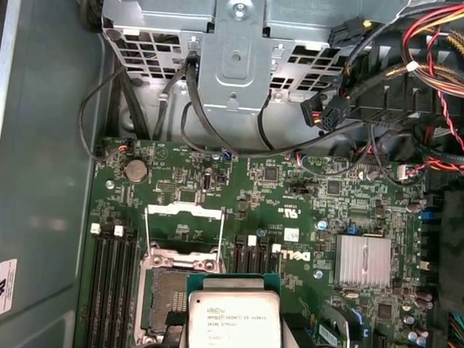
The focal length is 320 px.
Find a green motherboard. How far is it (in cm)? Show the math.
Pixel: (263, 215)
Endpoints: (85, 246), (419, 270)
Size in pixels = sqrt((419 - 85)^2 + (270 - 246)^2) = 335 px
True size ≈ 30.1 cm
Depth = focal length * true size / size in pixels = 320 * 30.1 / 335 = 28.8 cm
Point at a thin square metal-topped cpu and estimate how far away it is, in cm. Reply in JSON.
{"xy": [234, 327], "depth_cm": 14.5}
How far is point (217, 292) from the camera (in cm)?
14.7
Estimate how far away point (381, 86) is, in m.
0.226
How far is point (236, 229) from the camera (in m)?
0.293
